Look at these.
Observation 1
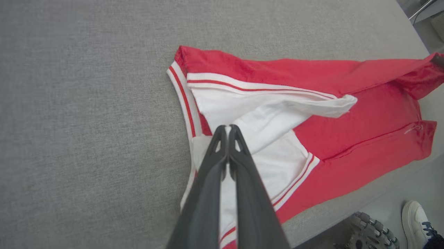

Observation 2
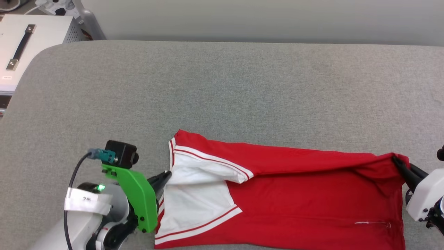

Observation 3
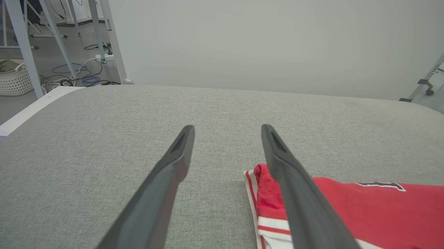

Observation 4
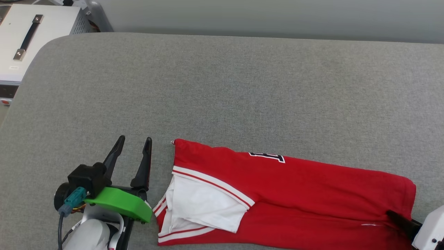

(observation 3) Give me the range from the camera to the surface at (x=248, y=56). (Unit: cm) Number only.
60.1

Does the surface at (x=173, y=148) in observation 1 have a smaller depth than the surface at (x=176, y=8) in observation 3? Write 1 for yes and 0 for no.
1

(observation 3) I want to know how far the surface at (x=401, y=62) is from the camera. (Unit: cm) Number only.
58.7

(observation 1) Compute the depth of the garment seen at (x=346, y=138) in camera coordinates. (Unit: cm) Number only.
23.5

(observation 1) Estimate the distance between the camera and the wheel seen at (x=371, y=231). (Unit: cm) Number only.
42.2

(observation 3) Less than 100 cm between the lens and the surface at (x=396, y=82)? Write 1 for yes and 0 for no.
1

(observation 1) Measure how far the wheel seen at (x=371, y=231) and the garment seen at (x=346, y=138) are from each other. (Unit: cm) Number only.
39.8

